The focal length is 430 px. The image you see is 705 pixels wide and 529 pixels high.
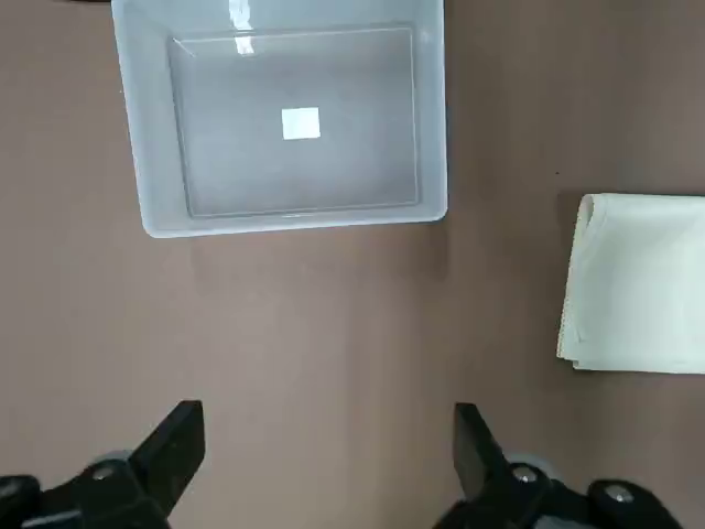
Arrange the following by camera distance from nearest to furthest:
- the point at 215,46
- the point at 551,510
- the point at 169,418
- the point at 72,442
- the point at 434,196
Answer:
the point at 551,510
the point at 169,418
the point at 434,196
the point at 215,46
the point at 72,442

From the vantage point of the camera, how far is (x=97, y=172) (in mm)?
535

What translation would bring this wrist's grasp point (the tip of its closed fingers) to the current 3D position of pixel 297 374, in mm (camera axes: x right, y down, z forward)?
(-68, 90, 425)

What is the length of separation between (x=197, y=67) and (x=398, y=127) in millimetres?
256

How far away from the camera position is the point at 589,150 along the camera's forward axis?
1.769 ft

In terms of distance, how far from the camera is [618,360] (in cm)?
57.6

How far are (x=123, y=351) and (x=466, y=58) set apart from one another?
582mm

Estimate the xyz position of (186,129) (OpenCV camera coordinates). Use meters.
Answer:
(-0.209, -0.176, 0.531)

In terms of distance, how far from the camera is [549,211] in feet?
1.810

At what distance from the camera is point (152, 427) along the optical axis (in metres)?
0.590

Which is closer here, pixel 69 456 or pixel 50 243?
pixel 50 243

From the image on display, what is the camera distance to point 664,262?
21.72 inches

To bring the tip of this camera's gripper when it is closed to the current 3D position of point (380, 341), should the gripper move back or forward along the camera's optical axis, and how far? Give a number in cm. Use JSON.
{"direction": "forward", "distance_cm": 42.0}

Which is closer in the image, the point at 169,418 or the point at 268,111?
the point at 169,418

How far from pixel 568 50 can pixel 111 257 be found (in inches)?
24.88

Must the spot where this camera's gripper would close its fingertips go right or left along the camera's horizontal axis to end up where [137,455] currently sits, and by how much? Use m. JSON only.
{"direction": "left", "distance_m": 0.047}

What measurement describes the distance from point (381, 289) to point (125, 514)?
49.4cm

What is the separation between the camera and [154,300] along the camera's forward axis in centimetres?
56.3

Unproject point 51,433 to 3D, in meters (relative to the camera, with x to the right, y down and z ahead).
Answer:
(-0.422, 0.227, 0.590)

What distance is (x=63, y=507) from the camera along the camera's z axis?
0.093 meters

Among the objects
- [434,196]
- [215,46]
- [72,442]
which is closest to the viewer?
[434,196]

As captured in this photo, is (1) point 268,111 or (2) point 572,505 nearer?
(2) point 572,505

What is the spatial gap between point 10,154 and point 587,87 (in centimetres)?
72.4

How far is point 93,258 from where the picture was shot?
0.552 m

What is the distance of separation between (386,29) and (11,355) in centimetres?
64.7

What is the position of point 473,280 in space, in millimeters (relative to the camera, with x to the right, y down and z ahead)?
(157, 13, 565)

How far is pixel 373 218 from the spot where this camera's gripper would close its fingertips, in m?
0.330
